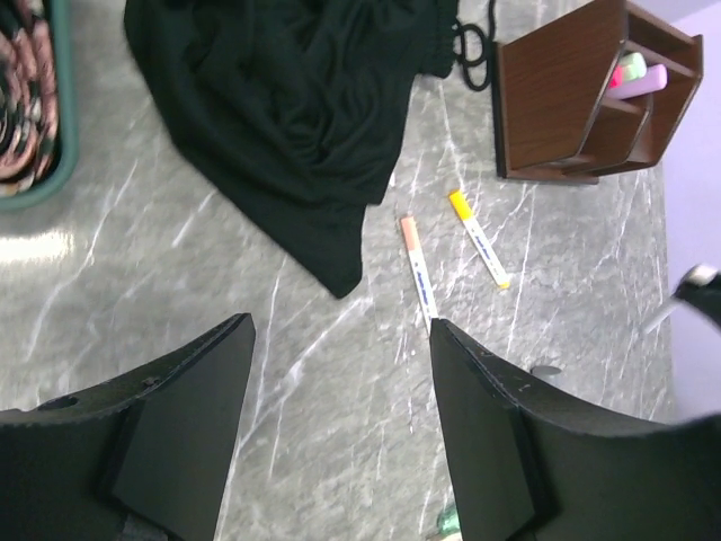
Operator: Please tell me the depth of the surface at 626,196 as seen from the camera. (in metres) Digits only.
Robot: 0.66
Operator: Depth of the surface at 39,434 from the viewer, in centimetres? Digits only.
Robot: 5
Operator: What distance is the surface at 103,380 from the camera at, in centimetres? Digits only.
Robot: 27
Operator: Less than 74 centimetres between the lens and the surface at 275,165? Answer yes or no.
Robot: Yes.
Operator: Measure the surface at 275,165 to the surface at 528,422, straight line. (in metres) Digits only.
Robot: 0.27
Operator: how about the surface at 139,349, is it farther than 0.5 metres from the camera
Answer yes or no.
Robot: No.
